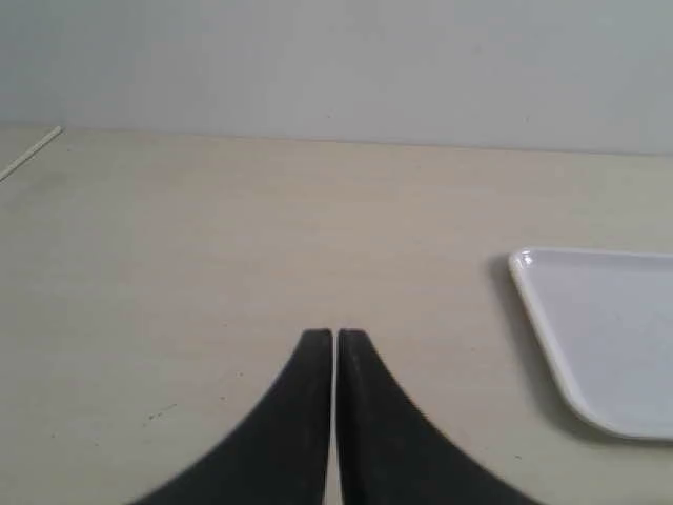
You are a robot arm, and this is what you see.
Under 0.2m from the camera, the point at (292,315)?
no
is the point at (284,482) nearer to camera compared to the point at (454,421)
yes
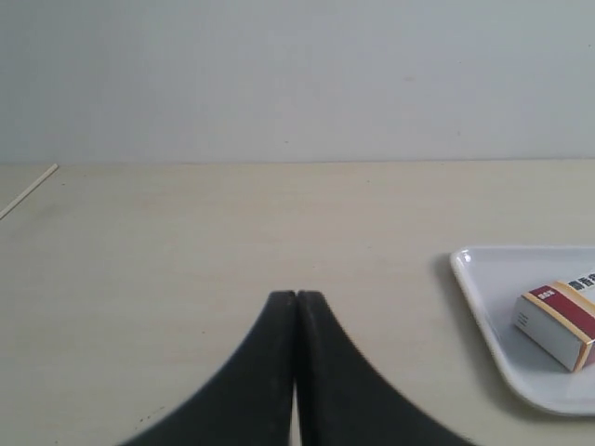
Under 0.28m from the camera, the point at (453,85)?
no
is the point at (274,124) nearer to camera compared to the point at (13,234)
no
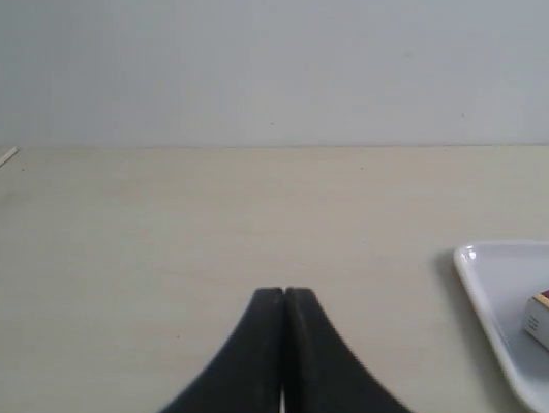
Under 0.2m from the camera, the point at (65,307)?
no
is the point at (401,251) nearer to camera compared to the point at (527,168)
yes
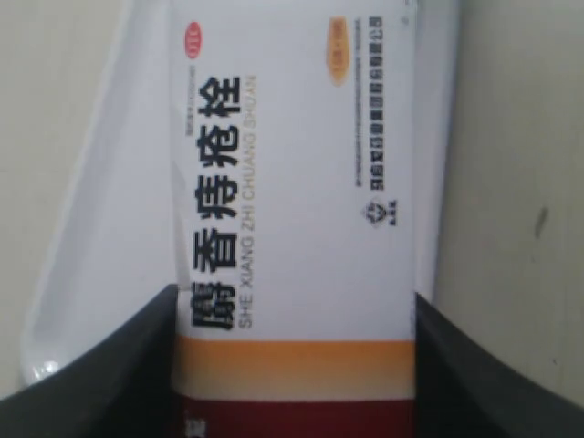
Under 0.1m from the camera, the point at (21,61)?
no
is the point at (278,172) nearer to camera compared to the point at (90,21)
yes
